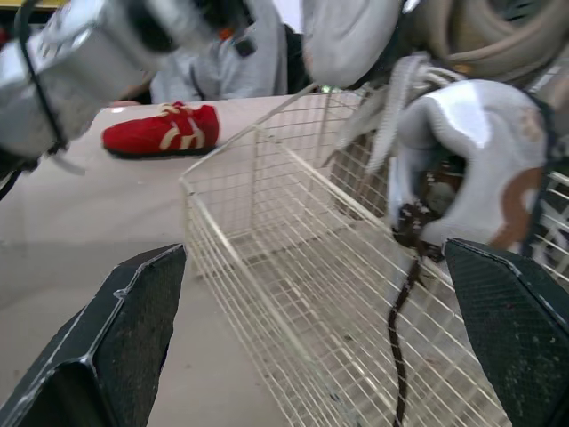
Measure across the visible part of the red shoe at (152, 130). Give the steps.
Real span ≈ 16.0 cm
Endpoints: (102, 133), (218, 127)
Span in the image = √((218 - 102)² + (133 - 127)²) = 116 px
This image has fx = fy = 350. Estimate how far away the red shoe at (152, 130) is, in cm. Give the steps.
Distance from the camera = focal length · real span / span in the image = 350 · 16.0 / 116 = 48.3 cm
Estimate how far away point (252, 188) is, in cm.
36.1
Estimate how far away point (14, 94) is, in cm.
23.0
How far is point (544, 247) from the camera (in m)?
0.186
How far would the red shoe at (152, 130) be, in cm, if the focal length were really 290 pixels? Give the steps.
Distance from the camera = focal length · real span / span in the image = 290 · 16.0 / 116 = 40.0 cm
